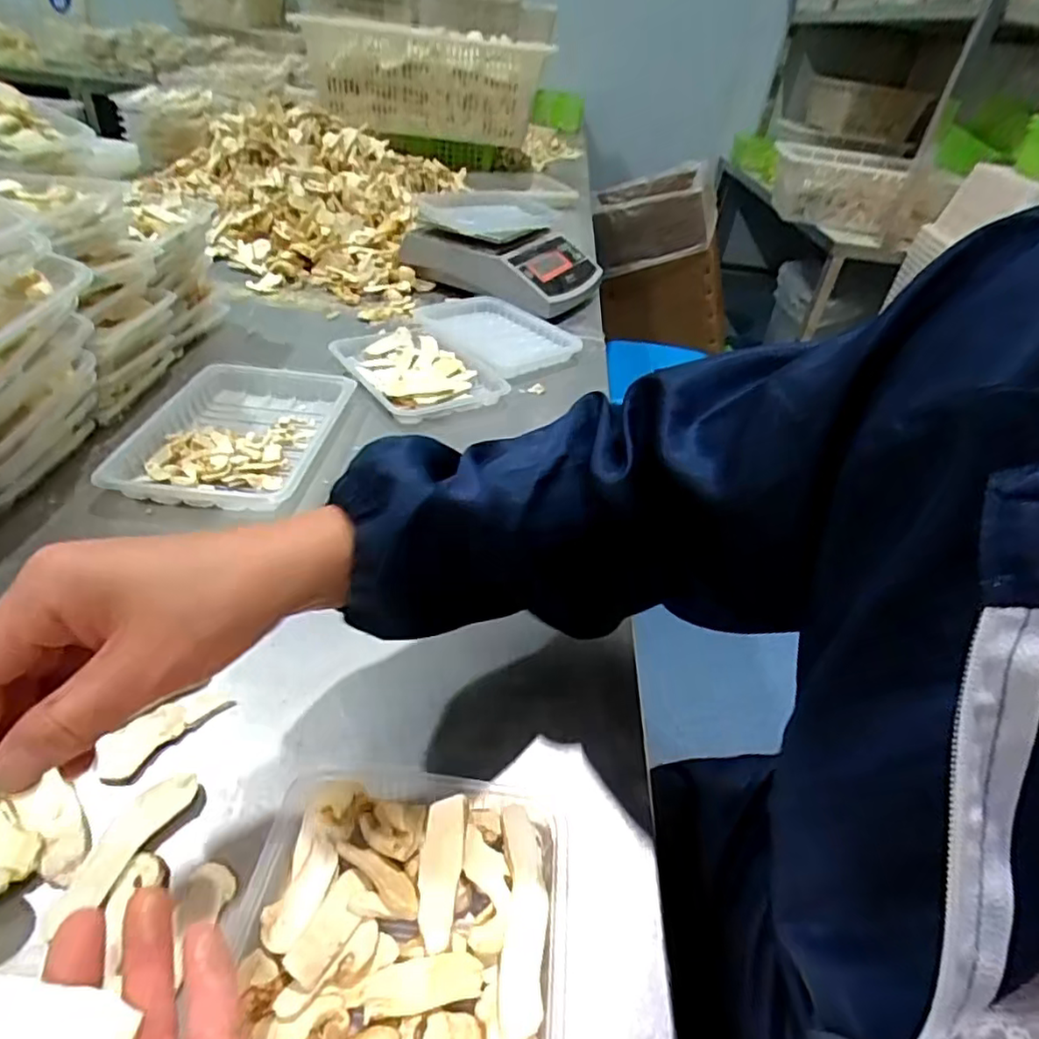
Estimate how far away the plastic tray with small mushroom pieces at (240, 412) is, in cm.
54.6
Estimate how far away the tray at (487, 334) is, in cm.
78.3
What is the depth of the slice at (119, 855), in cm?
29.1
